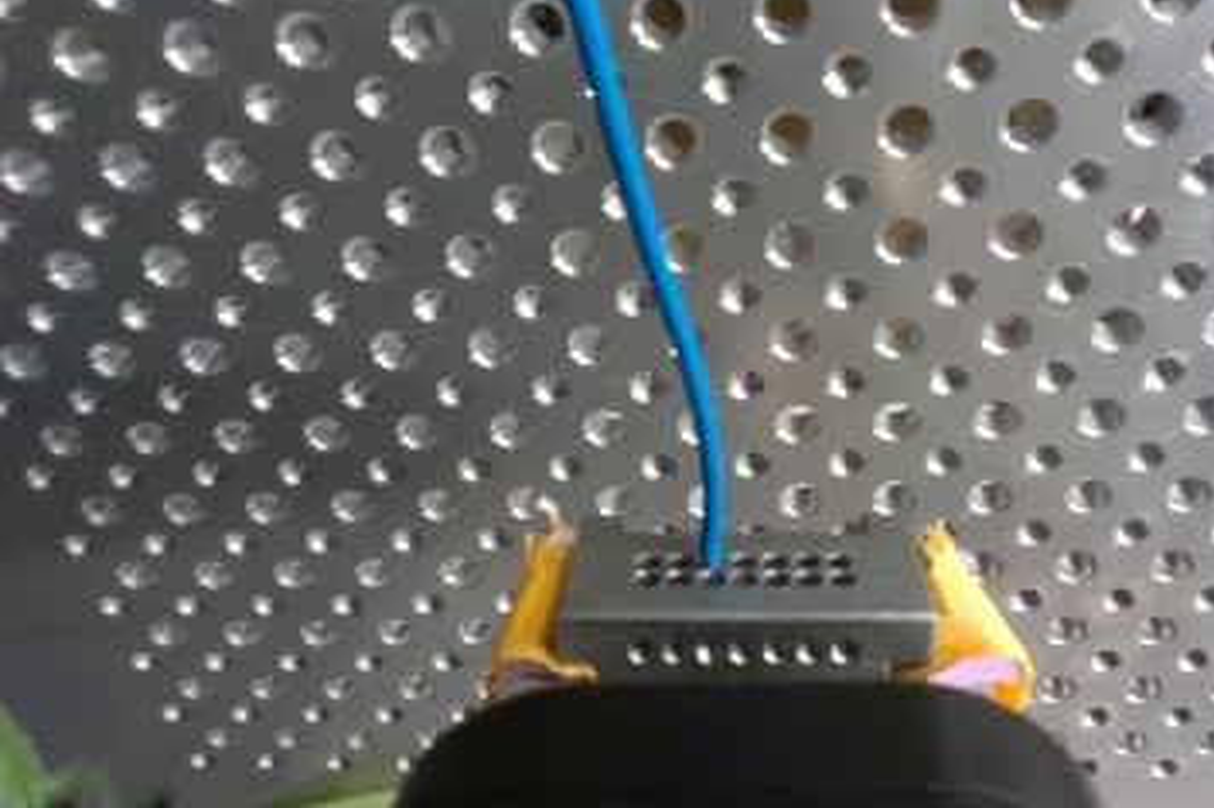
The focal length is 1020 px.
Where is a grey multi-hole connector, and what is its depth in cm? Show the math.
Pixel: (809, 611)
Edge pixels: (564, 600), (929, 600)
Size in the image = 929 − 564 = 365 px
True size ≈ 4.1 cm
Distance from the camera = focal length × true size / size in the image = 1020 × 4.1 / 365 = 11.5 cm
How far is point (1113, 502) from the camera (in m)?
0.217
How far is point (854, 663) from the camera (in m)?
0.113
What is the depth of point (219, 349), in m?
0.211
